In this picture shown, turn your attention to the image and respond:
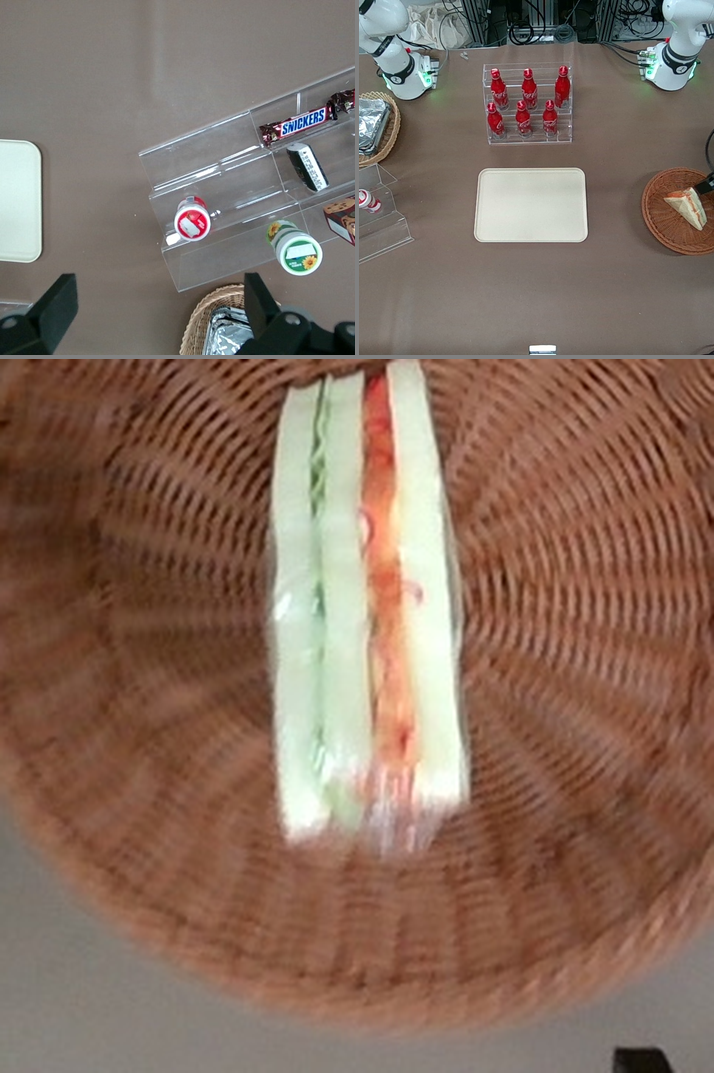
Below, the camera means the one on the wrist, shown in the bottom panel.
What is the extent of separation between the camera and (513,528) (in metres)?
0.36

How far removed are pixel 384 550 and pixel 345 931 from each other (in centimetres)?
15.5

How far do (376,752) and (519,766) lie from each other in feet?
0.40

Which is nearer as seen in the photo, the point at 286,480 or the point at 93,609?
the point at 286,480

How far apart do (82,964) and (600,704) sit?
230mm

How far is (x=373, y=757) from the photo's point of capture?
0.28m

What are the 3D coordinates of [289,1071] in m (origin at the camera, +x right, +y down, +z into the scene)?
(-0.026, 0.143, 0.452)

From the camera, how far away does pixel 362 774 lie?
0.911 ft

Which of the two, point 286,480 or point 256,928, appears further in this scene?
point 256,928

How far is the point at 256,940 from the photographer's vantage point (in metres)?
0.39

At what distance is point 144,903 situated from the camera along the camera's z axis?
38.3 cm

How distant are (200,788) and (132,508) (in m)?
0.10

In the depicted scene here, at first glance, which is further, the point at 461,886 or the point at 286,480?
the point at 461,886

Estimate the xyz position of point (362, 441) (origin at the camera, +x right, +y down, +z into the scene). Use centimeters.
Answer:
(0.2, -8.2, 32.1)

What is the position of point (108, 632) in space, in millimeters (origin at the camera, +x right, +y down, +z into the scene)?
(-88, -31, 395)

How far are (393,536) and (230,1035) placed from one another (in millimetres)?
239

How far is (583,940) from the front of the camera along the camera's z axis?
0.37 metres

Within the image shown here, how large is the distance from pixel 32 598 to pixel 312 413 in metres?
0.12

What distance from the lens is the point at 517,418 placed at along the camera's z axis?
35.1 centimetres

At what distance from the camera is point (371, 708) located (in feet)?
0.93

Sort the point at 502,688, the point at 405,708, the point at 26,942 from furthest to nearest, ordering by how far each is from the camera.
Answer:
the point at 26,942 → the point at 502,688 → the point at 405,708

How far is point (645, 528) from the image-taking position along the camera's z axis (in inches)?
14.03

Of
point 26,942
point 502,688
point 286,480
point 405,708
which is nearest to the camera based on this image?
point 405,708
